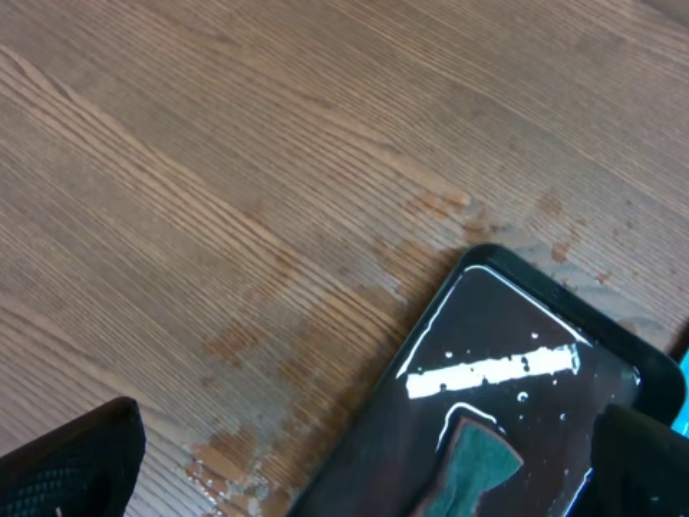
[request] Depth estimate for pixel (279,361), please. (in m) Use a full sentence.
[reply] In camera coordinates, pixel (279,361) has a depth of 0.369 meters.
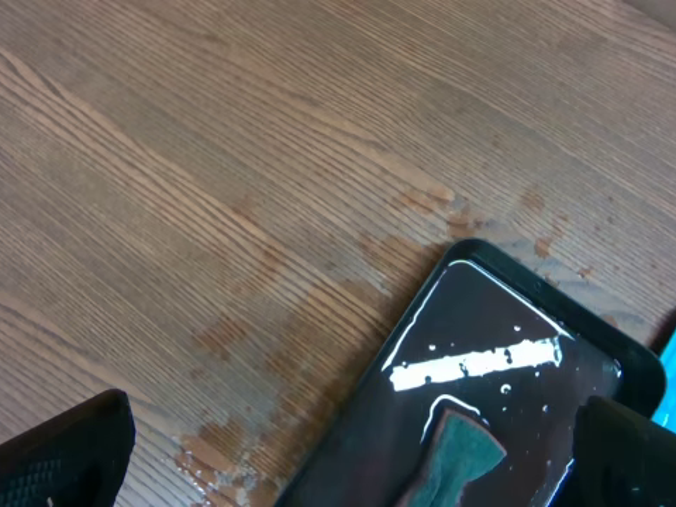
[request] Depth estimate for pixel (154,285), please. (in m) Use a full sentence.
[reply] In camera coordinates, pixel (154,285) has a depth of 0.381 meters.
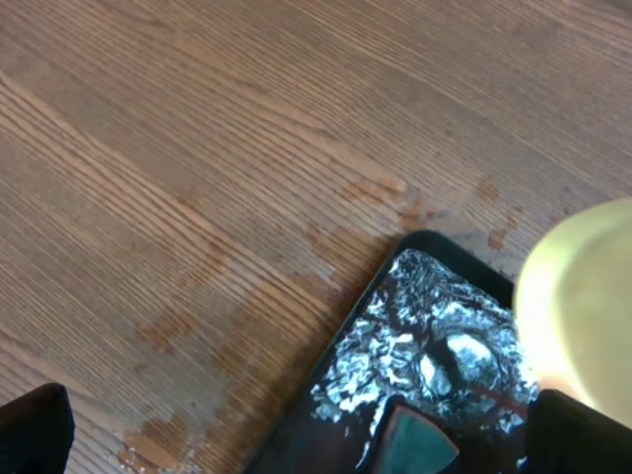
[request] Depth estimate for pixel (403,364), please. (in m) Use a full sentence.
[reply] In camera coordinates, pixel (403,364) has a depth of 0.367 meters.
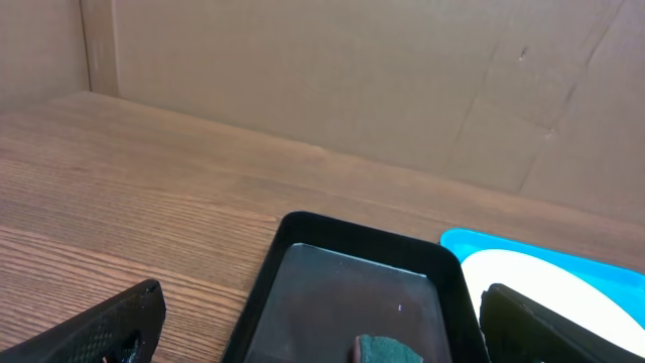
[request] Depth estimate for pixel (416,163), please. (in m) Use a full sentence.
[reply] In camera coordinates, pixel (416,163) has a depth of 0.622 meters.
